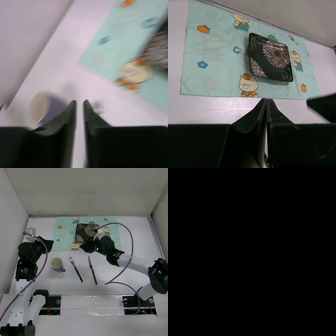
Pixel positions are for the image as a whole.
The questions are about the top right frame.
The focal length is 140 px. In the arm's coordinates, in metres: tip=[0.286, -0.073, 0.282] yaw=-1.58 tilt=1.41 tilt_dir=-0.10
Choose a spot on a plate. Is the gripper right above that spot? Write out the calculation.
Plate: at (271, 57)
Spot straight below the gripper: (216, 135)
Offset right in the image ≈ 0.155 m
Offset up in the image ≈ 0.311 m
Image right, in the arm's axes = (cos(yaw), sin(yaw)) = (cos(-1.58), sin(-1.58)) = (-0.009, -1.000)
Image up, in the arm's axes = (-sin(yaw), cos(yaw)) = (1.000, -0.009)
Move = offset right × image right + offset up × image up = 0.155 × (-0.009, -1.000) + 0.311 × (1.000, -0.009) = (0.310, -0.158) m
New position = tip + move = (0.286, -0.073) + (0.310, -0.158) = (0.596, -0.231) m
Length of the move = √(0.310² + (-0.158)²) = 0.348 m
Lined up (within 0.02 m)? 0.348 ≥ 0.02, so no
